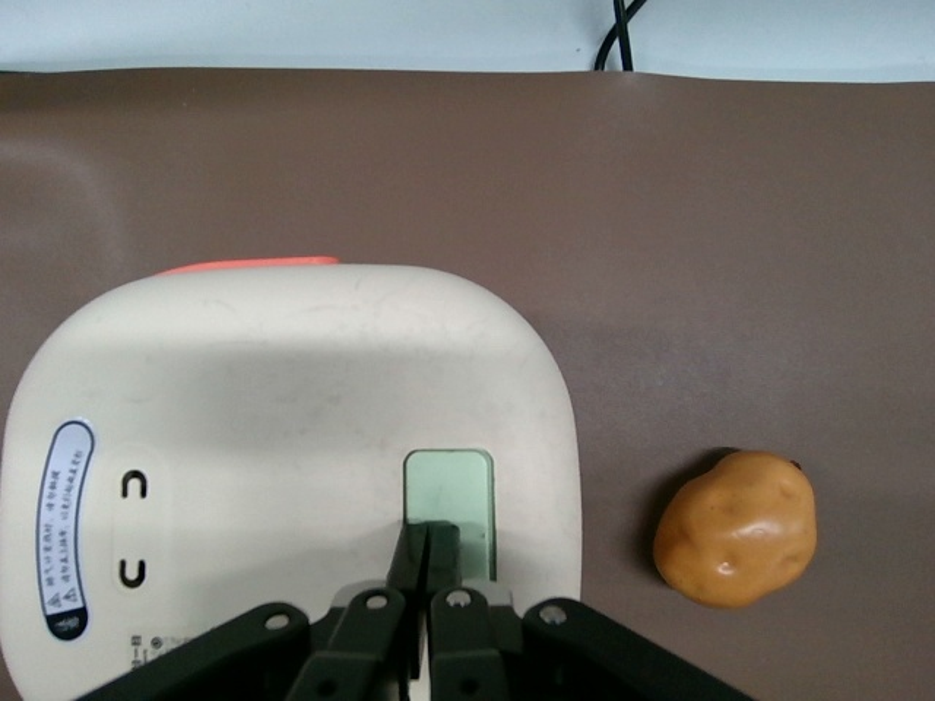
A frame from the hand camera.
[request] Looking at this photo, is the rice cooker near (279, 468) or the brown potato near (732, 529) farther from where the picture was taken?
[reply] The brown potato.
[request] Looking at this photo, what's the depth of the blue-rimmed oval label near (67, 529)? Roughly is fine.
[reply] Approximately 17 centimetres.
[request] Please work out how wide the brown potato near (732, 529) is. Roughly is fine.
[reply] Approximately 9 centimetres.
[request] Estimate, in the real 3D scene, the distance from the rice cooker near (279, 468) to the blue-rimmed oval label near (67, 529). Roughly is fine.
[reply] Approximately 7 centimetres.
